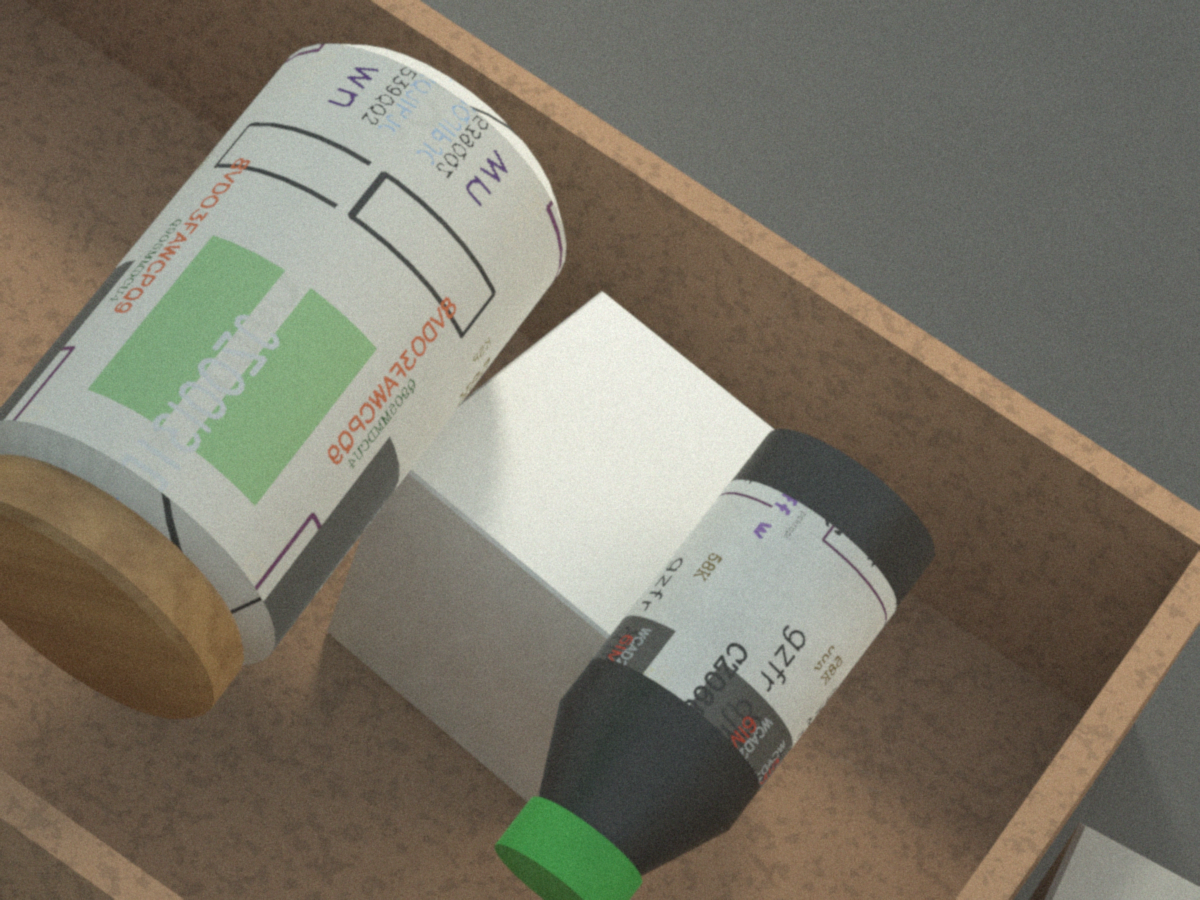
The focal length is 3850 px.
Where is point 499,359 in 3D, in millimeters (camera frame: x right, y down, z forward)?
(-26, -23, 987)

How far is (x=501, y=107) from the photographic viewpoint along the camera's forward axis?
3.117 ft

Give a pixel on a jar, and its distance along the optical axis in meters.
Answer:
[264,373], 0.802 meters

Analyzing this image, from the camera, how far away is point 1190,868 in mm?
949

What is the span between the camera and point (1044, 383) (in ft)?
3.41

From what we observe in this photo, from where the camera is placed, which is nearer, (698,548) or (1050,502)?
(698,548)

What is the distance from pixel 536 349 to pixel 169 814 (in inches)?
5.39

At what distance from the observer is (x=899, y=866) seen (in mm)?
921

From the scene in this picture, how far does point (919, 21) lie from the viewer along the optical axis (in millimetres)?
1116

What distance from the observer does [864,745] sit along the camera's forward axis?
3.088 feet

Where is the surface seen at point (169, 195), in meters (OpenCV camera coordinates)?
(-0.111, -0.066, 0.992)

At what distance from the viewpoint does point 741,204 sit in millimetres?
1050

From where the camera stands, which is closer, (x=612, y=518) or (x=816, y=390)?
(x=612, y=518)

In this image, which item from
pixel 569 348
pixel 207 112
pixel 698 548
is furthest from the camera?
pixel 207 112

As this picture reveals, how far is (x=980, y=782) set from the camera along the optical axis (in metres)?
0.94

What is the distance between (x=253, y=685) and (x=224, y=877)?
0.177 feet

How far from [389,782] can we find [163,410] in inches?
5.50

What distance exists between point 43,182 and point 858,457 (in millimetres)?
220
